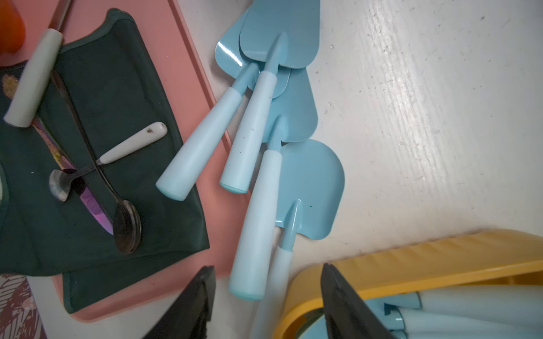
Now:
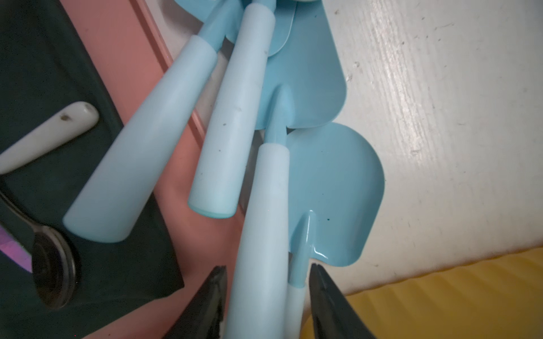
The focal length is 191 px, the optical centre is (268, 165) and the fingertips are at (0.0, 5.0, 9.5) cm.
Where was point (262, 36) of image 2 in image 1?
[268, 89]
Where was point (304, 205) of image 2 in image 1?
[293, 195]
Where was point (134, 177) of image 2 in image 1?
[193, 165]
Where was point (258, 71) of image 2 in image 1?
[265, 108]
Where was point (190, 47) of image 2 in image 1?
[227, 94]
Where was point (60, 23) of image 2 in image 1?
[152, 76]
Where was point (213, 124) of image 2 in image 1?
[237, 137]
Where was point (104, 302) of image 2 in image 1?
[155, 256]
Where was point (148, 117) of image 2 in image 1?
[202, 133]
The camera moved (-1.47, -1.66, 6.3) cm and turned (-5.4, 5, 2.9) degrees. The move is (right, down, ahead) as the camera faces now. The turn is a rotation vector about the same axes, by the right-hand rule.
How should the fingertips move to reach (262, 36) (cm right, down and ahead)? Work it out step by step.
In image 1: (268, 89)
Lens distortion: small
With the camera's turn undone = (268, 89) rotated by (5.4, -5, -2.9) degrees = (246, 67)
Disparity in y = 67 - 36 = 31 px
Pixels from centre = 67 - 165 = -98 px
Depth = (focal length · move down - pixels from centre · move ahead) / disparity = (191 · (-1.66) - (-98) · 6.3) / 31 = (-317.06 - (-617.4)) / 31 = 300.34 / 31 = 9.7 cm
Right of the camera ≈ -0.3 cm
Down from the camera ≈ -6.1 cm
From the fingertips = (right, down, depth) - fingertips = (-0.3, -6.1, 9.7) - (0.0, 5.0, 9.5) = (-0.3, -11.1, 0.2) cm
Between the fingers? no
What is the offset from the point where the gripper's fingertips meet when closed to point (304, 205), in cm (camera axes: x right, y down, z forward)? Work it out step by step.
In image 1: (293, 195)
Lens distortion: small
With the camera's turn undone = (293, 195) rotated by (5.4, -5, -2.9) degrees = (277, 176)
Disparity in y = 176 - 205 = -29 px
Pixels from centre = 176 - 165 = 11 px
Depth = (focal length · move down - pixels from centre · move ahead) / disparity = (191 · (-1.66) - 11 · 6.3) / (-29) = (-317.06 - 69.3) / (-29) = -386.36 / (-29) = 13.3 cm
Right of the camera ≈ 2.5 cm
Down from the camera ≈ 2.6 cm
From the fingertips = (right, down, depth) - fingertips = (2.5, 2.6, 13.3) - (0.0, 5.0, 9.5) = (2.5, -2.4, 3.8) cm
Between the fingers? no
